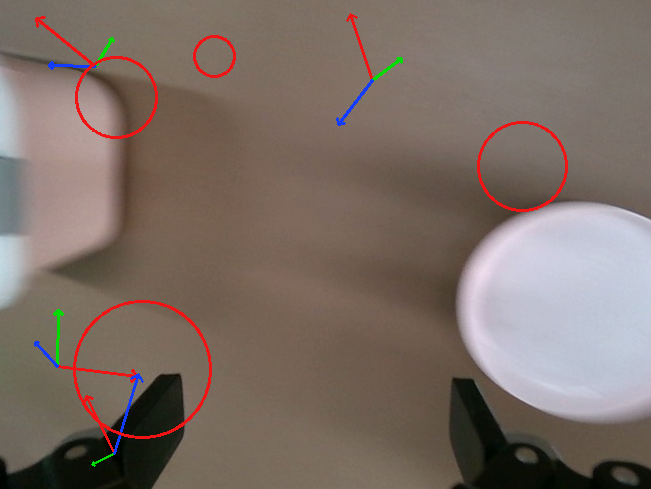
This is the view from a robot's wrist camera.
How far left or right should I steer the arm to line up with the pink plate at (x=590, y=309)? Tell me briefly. My estimate is 215 millimeters to the right.
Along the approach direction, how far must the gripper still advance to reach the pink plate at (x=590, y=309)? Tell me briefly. The pink plate at (x=590, y=309): 213 millimeters.
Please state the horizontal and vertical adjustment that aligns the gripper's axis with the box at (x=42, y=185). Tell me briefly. Roughly 256 millimeters to the left and 64 millimeters up.
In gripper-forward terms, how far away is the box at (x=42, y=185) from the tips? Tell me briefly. 244 millimeters in the pointing direction.
